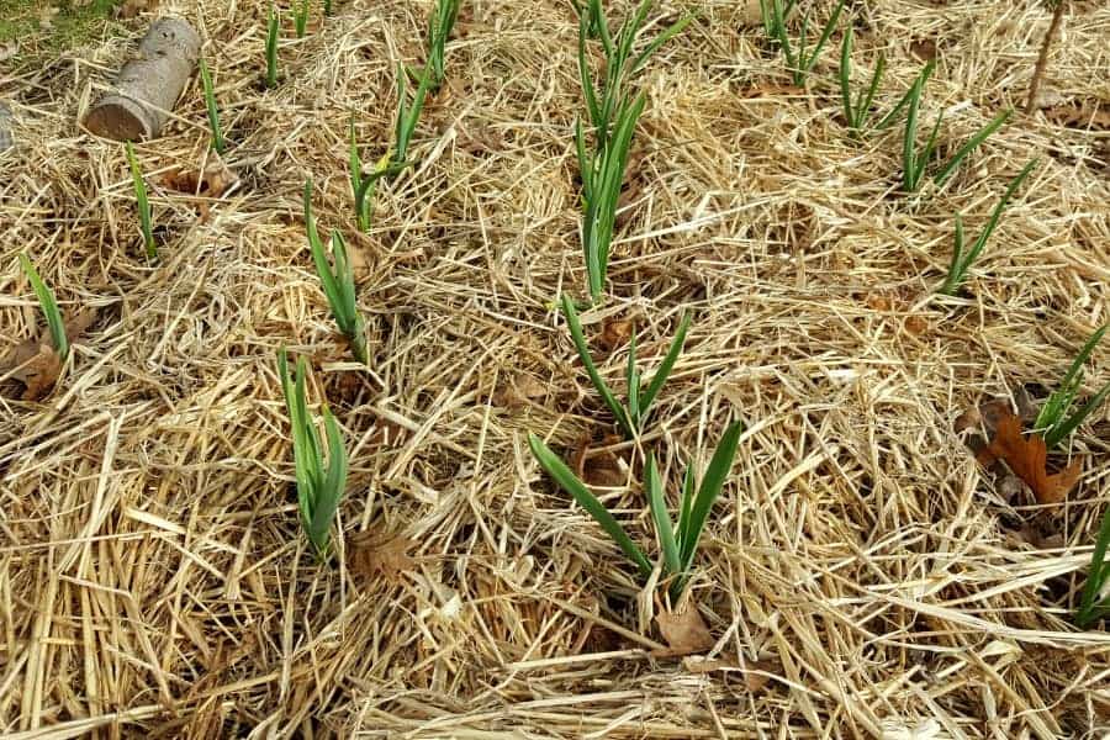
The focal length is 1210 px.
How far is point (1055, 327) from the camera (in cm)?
117.1
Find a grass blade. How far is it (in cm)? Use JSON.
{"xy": [709, 491], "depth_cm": 87.1}
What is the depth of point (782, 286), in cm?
116.7
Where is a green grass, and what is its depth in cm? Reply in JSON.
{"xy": [312, 460], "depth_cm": 91.8}
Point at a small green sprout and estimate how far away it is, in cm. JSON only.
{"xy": [656, 503], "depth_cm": 88.0}
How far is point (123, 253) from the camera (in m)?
1.22
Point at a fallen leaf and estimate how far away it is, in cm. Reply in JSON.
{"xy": [1029, 461], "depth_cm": 101.9}
